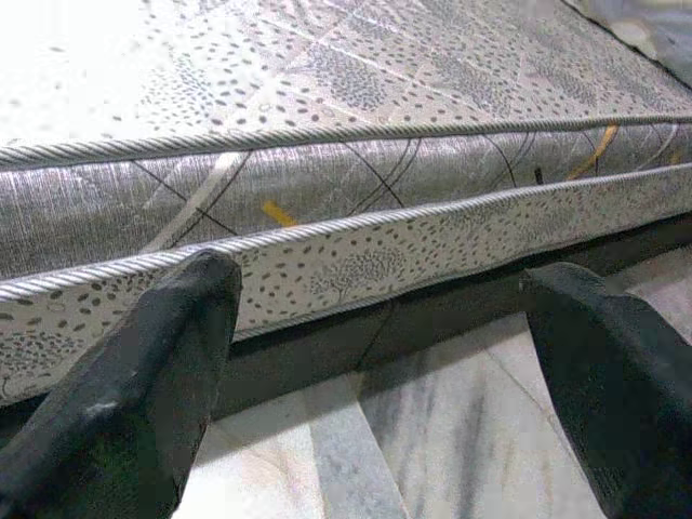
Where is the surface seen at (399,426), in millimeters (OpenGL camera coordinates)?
(81, -259, -662)

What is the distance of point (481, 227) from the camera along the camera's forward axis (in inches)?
18.44

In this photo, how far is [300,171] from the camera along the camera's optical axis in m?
0.314

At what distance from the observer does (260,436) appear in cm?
59.4

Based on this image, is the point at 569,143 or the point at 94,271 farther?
the point at 569,143

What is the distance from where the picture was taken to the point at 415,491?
60.9 cm

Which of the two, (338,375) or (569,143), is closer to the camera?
(569,143)

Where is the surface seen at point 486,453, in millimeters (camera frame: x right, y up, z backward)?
(215, -304, -672)

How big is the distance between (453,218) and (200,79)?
253 mm

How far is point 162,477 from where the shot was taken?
2.61 inches

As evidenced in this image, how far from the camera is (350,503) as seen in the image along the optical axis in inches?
22.61

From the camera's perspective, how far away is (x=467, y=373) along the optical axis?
75.4cm

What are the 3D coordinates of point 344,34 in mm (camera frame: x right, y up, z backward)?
(-1, 229, -455)

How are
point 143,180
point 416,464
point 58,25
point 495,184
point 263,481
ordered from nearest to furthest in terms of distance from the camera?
point 143,180 < point 58,25 < point 495,184 < point 263,481 < point 416,464

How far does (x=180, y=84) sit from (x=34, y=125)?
10.1cm

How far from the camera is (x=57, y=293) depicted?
0.887ft

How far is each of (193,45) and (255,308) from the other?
0.228m

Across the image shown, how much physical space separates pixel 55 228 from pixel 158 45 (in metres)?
0.184

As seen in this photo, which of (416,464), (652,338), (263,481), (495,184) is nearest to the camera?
(652,338)

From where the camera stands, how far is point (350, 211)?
35.4 cm

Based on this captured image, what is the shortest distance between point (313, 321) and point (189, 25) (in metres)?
0.306

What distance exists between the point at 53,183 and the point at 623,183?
2.031ft

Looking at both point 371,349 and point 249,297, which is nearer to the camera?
point 249,297
